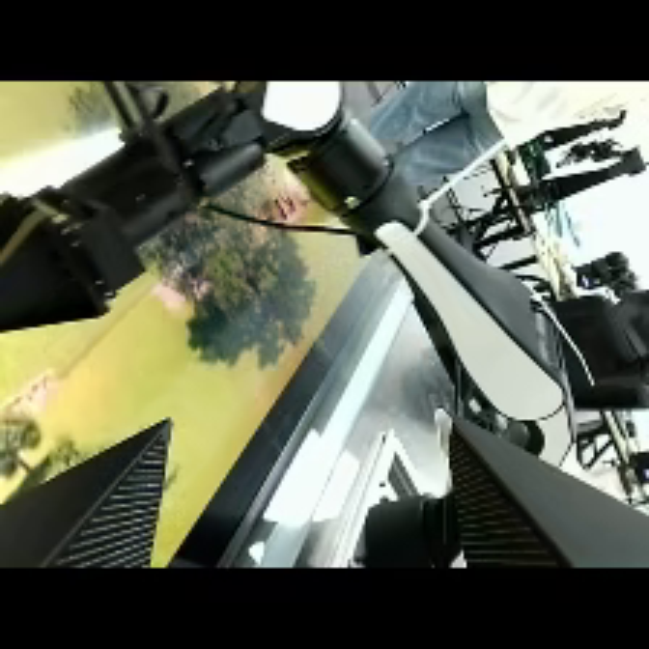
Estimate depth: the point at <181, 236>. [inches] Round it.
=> approximately 28 in
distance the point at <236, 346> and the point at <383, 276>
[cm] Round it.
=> approximately 48 cm
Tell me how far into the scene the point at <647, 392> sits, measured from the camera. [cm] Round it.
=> approximately 191 cm
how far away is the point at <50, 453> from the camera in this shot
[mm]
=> approximately 502 mm
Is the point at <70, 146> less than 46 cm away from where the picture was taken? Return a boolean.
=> false
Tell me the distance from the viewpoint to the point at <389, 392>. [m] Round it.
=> approximately 1.04 m
